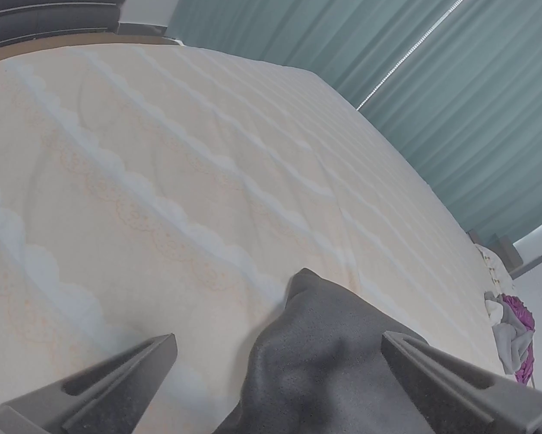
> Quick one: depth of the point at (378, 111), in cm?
Its depth is about 129.5 centimeters.
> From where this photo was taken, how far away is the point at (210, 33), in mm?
I'd estimate 1409 millimeters.
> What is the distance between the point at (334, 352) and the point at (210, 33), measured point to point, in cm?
It's about 203.0 centimeters.
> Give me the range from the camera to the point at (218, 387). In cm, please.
It's 8.7 centimeters away.
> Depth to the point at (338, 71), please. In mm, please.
Somewhere near 1268 millimeters.
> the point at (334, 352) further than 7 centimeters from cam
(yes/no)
yes
